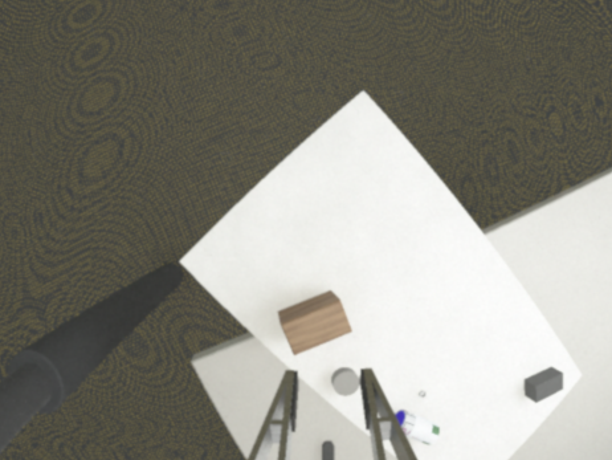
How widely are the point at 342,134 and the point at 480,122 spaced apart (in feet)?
3.928

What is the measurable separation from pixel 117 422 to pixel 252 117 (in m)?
1.237

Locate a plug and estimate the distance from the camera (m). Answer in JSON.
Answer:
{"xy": [327, 456], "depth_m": 0.486}

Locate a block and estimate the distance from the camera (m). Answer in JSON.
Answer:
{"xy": [314, 322], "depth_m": 0.422}

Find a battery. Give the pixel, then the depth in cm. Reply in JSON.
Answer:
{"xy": [417, 427], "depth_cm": 47.3}

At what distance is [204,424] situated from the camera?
1.372 meters

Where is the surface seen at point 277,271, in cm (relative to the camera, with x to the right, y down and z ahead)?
(-3.4, 4.8, 47.5)

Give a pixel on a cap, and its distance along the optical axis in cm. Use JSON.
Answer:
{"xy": [345, 381], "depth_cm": 47.4}

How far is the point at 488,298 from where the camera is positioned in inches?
20.09

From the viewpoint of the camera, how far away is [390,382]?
0.498 metres

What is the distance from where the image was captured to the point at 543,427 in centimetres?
53.8

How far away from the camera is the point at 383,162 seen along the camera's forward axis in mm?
485

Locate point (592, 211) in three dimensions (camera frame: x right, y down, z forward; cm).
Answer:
(45.0, -3.4, 52.9)

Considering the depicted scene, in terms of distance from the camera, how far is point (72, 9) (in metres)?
1.243

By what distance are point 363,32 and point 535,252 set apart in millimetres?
1159

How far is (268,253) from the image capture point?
18.63 inches

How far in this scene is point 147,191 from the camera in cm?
131.8
